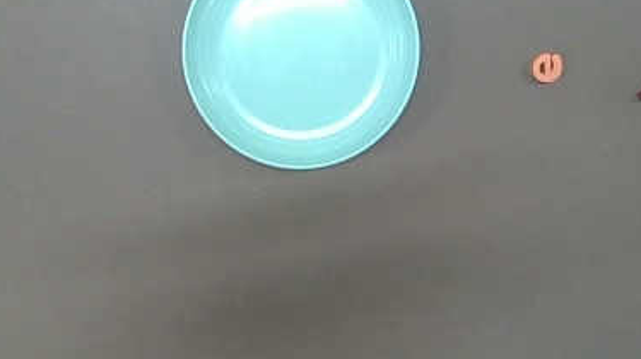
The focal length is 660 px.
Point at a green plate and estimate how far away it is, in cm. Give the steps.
Location: (303, 28)
Edge pixels: (183, 49), (419, 49)
Span in pixels = 419 - 183 = 236 px
True span ≈ 19.6 cm
Distance from the camera = focal length · true span / span in pixels = 660 · 19.6 / 236 = 54.8 cm
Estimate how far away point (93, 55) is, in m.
0.58
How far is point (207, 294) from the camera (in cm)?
60.8
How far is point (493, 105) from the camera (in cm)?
58.0
